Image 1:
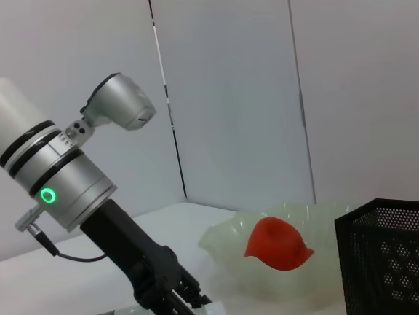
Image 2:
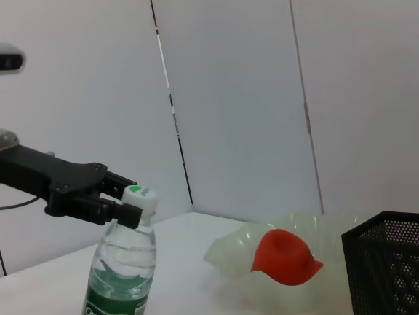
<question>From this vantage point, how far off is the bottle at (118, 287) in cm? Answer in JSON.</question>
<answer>{"answer_cm": 40.3}</answer>
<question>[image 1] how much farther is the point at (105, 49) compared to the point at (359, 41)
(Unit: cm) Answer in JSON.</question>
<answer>{"answer_cm": 32.3}</answer>
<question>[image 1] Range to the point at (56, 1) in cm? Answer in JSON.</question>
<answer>{"answer_cm": 82.4}</answer>
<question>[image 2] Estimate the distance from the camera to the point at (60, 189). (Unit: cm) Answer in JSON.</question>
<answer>{"answer_cm": 38.1}</answer>
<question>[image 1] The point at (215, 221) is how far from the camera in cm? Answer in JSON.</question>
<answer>{"answer_cm": 81.3}</answer>
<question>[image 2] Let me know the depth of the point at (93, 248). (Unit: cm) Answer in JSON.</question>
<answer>{"answer_cm": 85.1}</answer>
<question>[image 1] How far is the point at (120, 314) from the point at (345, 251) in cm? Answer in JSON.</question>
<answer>{"answer_cm": 20.0}</answer>
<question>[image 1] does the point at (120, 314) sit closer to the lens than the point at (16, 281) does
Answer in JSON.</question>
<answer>{"answer": true}</answer>
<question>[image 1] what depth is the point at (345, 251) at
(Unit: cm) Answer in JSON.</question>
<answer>{"answer_cm": 37.1}</answer>
